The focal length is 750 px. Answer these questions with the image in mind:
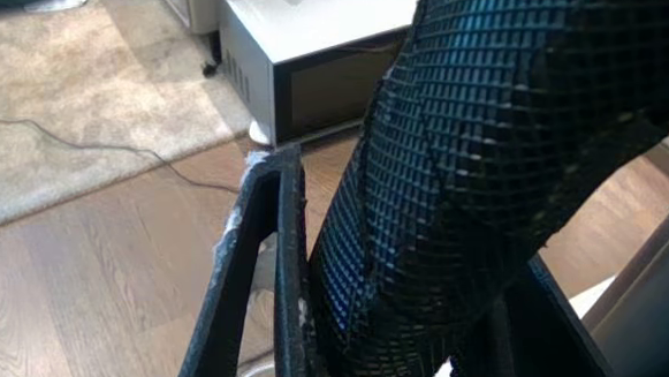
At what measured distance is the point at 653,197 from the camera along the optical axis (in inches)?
68.05

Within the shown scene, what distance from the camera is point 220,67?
6.813 feet

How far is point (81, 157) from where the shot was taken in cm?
187.0

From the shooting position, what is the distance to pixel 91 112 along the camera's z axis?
1990 mm

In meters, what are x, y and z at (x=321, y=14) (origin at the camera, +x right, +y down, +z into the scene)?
(-0.032, -0.410, 1.774)

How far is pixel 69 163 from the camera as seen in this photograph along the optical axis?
185.7 cm

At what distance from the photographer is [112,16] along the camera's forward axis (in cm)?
230.0

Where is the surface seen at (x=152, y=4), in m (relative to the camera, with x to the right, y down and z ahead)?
(-0.576, -0.581, 2.343)

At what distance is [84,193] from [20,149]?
0.835 feet

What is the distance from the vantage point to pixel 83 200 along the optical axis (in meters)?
1.770

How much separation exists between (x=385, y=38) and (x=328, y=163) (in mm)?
320

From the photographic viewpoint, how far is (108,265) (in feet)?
5.353

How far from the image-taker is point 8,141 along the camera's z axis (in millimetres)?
1911

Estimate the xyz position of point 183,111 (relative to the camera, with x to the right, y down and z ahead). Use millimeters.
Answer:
(-405, -206, 1985)
